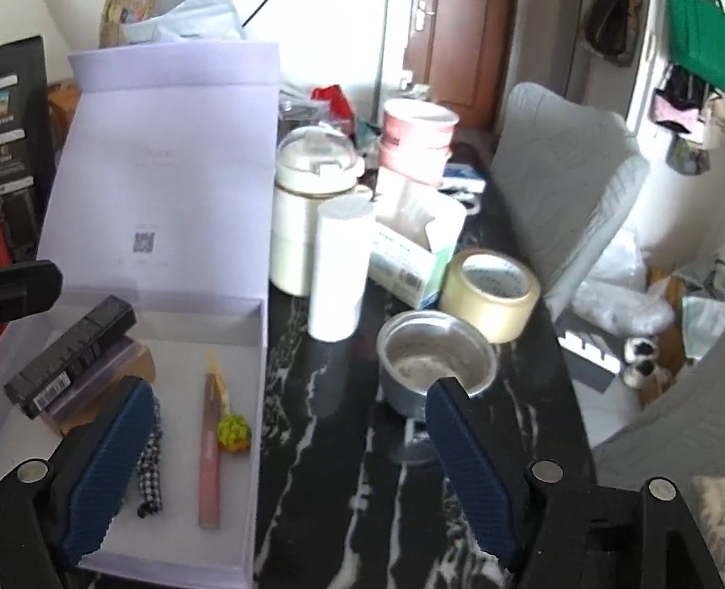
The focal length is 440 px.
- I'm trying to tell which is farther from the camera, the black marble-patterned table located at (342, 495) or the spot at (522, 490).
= black marble-patterned table located at (342, 495)
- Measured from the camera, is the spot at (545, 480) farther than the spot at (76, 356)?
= Nope
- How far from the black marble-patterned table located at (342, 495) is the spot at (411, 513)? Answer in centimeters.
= 5.1
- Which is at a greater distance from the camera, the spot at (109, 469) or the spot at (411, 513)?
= spot at (411, 513)
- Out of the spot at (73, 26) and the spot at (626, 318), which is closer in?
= spot at (73, 26)
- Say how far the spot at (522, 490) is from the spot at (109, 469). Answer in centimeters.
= 8.7
